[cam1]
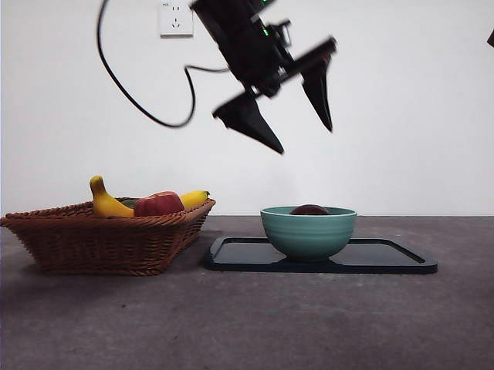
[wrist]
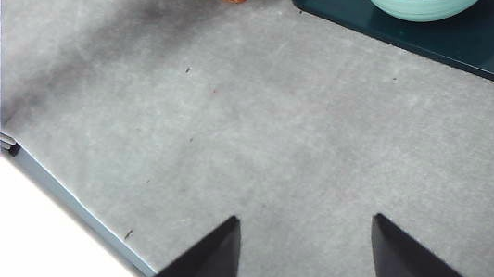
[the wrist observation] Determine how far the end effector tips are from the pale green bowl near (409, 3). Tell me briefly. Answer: approx 0.223 m
